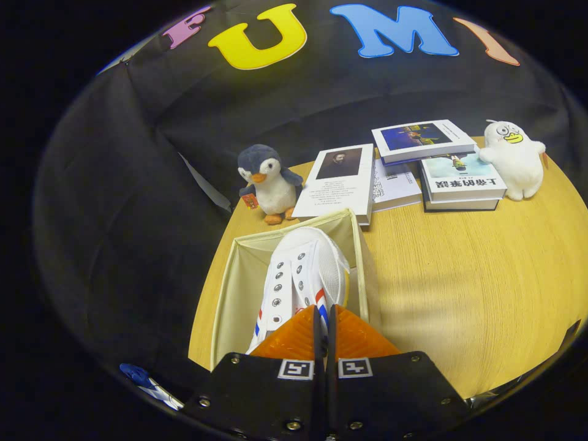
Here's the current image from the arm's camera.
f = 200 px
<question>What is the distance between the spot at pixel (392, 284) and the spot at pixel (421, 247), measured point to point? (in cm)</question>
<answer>9.9</answer>
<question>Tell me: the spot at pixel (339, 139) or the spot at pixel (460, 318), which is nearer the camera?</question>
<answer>spot at pixel (460, 318)</answer>
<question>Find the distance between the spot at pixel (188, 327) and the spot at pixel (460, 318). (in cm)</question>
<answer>105.7</answer>
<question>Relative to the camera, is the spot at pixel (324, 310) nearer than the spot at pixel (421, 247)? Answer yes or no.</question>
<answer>Yes</answer>
